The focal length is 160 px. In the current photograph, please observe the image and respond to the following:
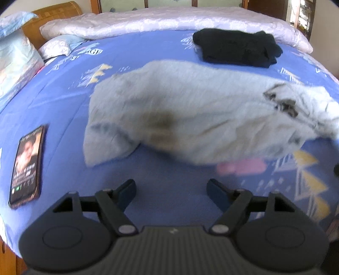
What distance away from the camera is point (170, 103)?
0.204 m

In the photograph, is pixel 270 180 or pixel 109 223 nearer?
pixel 109 223

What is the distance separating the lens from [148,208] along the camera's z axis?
0.460 feet

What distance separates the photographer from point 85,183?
0.157m

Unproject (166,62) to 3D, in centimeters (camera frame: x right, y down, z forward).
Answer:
(-1.2, -14.1, 24.4)

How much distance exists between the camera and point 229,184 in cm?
15.2

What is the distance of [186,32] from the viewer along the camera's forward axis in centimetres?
62.5

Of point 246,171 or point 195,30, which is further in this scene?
point 195,30

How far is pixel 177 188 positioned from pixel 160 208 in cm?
2.6

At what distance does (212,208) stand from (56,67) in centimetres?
73.9

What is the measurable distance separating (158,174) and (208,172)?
5.4cm

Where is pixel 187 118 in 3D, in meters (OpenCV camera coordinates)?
(0.017, -0.033, 0.192)

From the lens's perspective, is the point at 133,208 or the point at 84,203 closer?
the point at 84,203

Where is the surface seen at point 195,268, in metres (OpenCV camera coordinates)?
(0.007, 0.040, 0.039)

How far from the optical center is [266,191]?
0.466 feet

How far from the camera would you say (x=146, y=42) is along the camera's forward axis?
1.702 ft

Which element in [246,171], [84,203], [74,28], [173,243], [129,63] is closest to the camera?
[173,243]

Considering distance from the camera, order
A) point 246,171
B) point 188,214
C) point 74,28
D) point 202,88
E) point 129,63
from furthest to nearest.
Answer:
point 74,28 → point 129,63 → point 202,88 → point 246,171 → point 188,214

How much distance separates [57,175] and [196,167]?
178 millimetres

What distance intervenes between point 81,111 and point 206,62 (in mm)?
314

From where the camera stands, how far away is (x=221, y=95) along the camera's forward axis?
22.3cm

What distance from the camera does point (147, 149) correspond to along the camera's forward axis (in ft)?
0.610

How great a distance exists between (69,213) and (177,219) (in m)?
0.096
